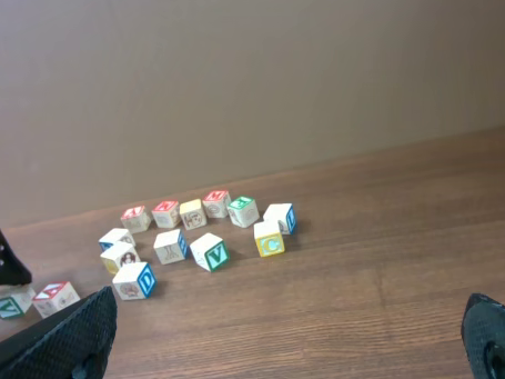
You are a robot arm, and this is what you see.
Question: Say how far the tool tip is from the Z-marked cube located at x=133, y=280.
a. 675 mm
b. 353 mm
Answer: b

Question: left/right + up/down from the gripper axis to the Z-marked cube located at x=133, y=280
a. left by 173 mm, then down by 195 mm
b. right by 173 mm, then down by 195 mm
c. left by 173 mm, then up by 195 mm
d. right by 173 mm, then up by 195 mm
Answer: a

